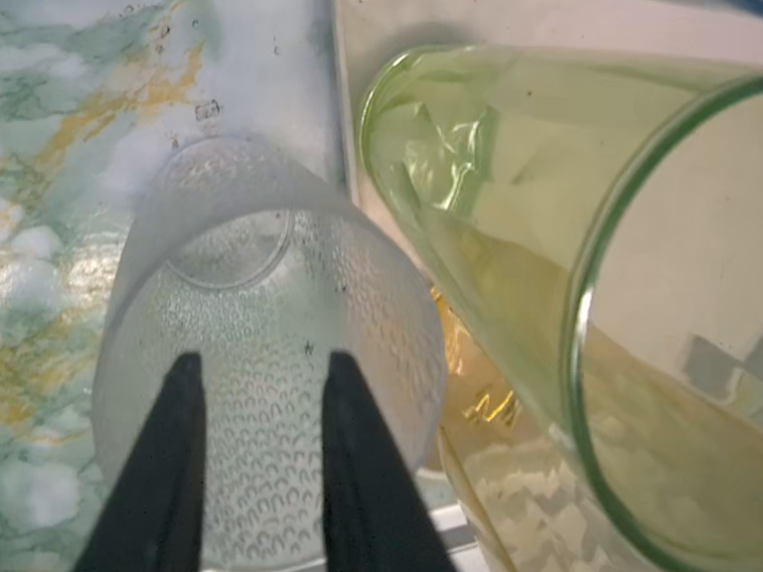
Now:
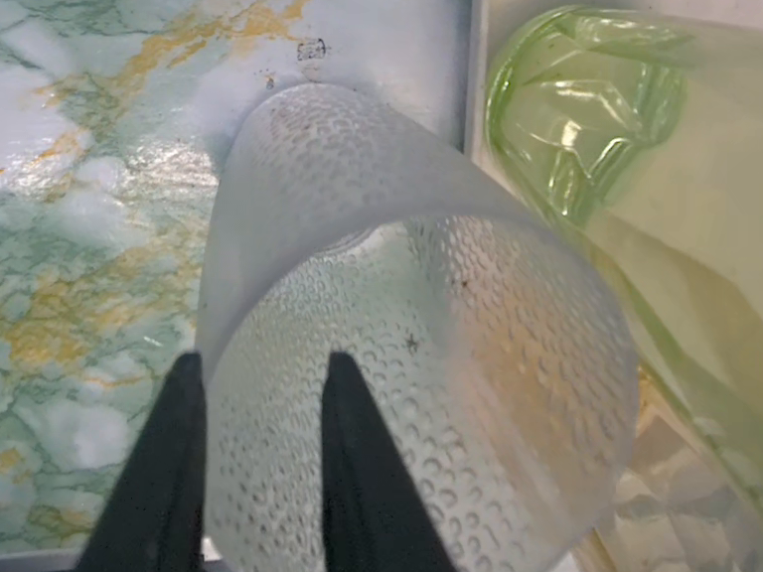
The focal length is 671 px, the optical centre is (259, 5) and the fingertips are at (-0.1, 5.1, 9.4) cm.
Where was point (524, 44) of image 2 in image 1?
[380, 82]
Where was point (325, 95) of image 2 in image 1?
[219, 147]
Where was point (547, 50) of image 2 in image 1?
[394, 84]
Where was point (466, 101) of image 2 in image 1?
[342, 138]
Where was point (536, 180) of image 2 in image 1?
[394, 193]
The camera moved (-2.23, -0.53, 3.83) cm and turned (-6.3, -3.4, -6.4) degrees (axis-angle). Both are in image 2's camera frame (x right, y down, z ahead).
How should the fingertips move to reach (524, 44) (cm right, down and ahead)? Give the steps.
Same point in image 1: (380, 82)
Lens distortion: small
Without the rotation = (380, 82) rotated by (6.3, 3.4, 6.4) degrees = (415, 24)
Shift in x = 415 - 524 = -109 px
Pixels from centre = 415 - 259 = 156 px
Depth = (focal length * move right - pixels from centre * move ahead) / shift = (671 * (-2.23) - 156 * 3.83) / (-109) = (-1496.33 - 597.48) / (-109) = -2093.81 / (-109) = 19.2 cm
Right of the camera = (x - centre x) * depth / focal length = (524 - 259) * 19.2 / 671 = 7.6 cm
Down from the camera = (y - centre y) * depth / focal length = (44 - 5) * 19.2 / 671 = 1.1 cm
Offset = (right, down, depth) - fingertips = (7.6, 1.1, 19.2) - (-0.1, 5.1, 9.4) = (7.7, -4.0, 9.8) cm
Would the fingertips close on that exact spot? no
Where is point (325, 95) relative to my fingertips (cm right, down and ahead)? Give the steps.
Same point in image 1: (219, 147)
Lens distortion: small
Without the rotation = (219, 147) rotated by (6.3, 3.4, 6.4) degrees = (248, 68)
Shift in x = 248 - 325 = -77 px
Pixels from centre = 248 - 259 = -11 px
Depth = (focal length * move right - pixels from centre * move ahead) / shift = (671 * (-2.23) - (-11) * 3.83) / (-77) = (-1496.33 - (-42.13)) / (-77) = -1454.2 / (-77) = 18.9 cm
Right of the camera ~ 1.9 cm
Down from the camera ~ 2.4 cm
Offset = (right, down, depth) - fingertips = (1.9, 2.4, 18.9) - (-0.1, 5.1, 9.4) = (2.0, -2.7, 9.5) cm
Would the fingertips close on that exact spot? no
